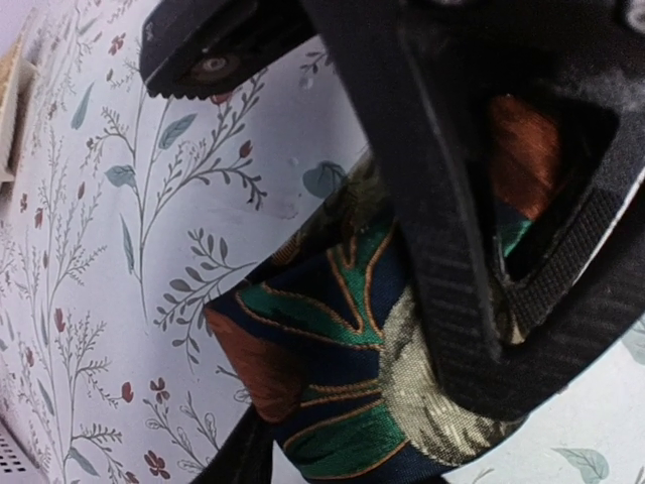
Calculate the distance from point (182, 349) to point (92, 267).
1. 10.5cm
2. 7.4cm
2. 7.4cm
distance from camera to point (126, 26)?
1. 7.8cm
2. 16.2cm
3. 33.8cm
2. 16.2cm
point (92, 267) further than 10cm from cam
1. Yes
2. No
1. Yes
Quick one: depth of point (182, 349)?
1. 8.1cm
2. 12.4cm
2. 12.4cm
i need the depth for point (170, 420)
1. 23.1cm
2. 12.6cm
2. 12.6cm
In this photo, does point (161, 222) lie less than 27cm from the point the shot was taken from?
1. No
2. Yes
2. Yes
